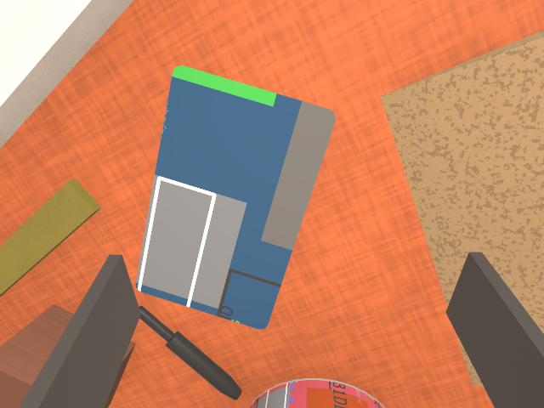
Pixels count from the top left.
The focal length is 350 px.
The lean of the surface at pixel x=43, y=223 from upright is 90 degrees.
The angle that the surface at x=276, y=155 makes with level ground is 0 degrees.
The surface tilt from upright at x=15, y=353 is 0 degrees.
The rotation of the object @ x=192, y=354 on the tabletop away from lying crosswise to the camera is 44 degrees.
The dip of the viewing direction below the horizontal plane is 72 degrees.
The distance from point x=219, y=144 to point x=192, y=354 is 8 cm.
